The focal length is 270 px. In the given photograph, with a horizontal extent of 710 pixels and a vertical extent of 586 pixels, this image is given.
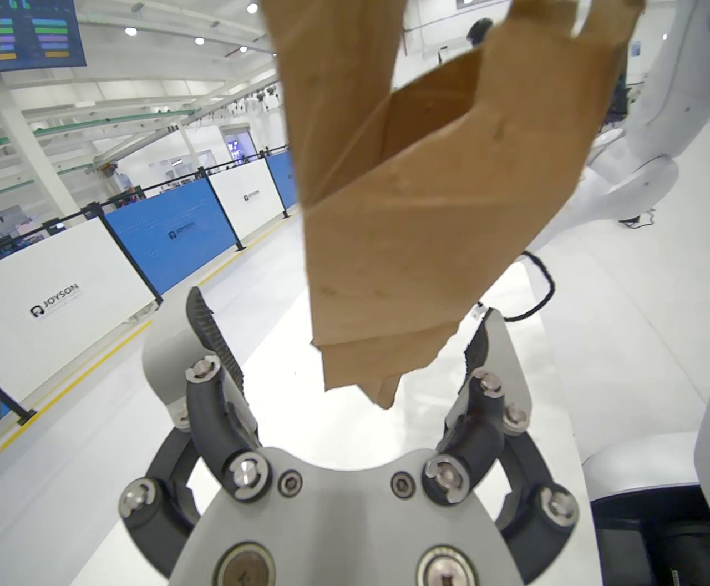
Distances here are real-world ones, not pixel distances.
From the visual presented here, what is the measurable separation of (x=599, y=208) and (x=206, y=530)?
18.99 inches

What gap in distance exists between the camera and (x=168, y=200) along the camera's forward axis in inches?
112.89

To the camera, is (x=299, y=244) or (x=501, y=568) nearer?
(x=501, y=568)

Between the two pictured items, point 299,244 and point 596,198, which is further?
point 299,244

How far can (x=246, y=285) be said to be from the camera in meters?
2.720

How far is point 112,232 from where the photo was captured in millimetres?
2416

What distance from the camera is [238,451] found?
0.069 meters

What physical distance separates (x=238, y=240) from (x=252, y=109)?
11.803 ft

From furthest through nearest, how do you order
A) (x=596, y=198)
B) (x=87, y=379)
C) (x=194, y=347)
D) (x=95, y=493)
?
(x=87, y=379)
(x=95, y=493)
(x=596, y=198)
(x=194, y=347)

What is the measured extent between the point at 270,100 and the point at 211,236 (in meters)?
4.095

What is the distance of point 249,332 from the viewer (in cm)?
198.9

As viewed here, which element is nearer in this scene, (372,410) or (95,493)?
(372,410)

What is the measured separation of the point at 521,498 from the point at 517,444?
1.4 centimetres

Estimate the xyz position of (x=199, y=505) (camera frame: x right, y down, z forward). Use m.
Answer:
(-0.205, 0.289, 0.356)

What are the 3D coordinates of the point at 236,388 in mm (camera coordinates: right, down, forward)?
(-37, 30, 88)

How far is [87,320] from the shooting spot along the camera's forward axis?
227.4 centimetres

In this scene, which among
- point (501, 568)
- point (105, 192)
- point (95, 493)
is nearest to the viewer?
point (501, 568)

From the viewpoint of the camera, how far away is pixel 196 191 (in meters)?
3.132

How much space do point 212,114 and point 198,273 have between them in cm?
393.7

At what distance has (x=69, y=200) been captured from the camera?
2.113 m

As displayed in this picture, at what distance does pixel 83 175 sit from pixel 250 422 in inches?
258.04

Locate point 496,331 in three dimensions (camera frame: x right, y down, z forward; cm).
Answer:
(6.0, 1.2, 10.4)

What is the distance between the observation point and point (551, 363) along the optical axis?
40.3 centimetres
